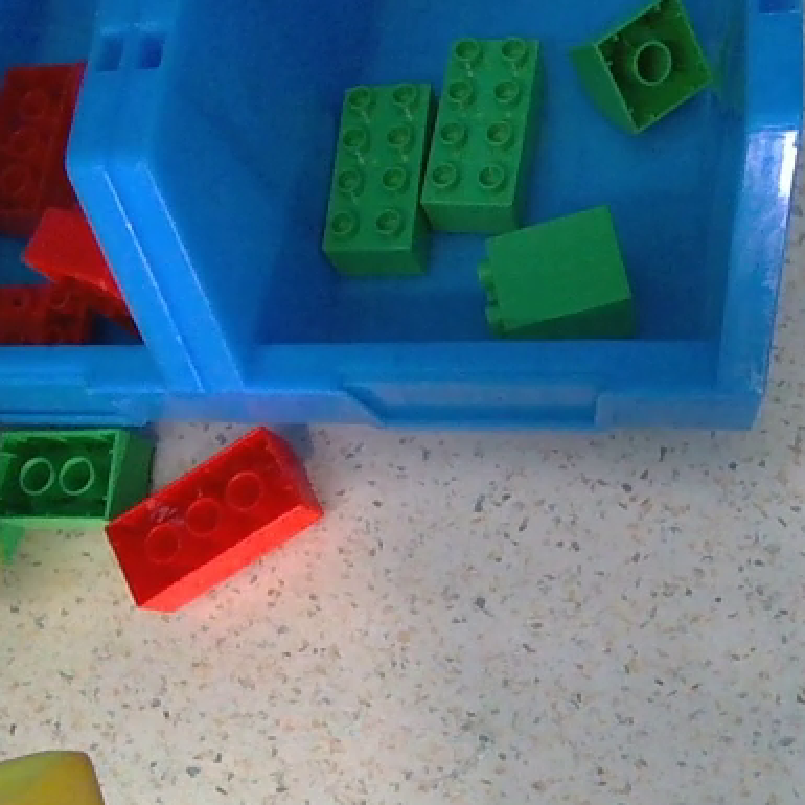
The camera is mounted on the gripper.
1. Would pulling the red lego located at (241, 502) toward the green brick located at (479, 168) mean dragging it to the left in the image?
no
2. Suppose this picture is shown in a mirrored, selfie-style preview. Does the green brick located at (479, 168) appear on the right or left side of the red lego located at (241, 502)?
left
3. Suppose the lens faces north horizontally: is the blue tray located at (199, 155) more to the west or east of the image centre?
west
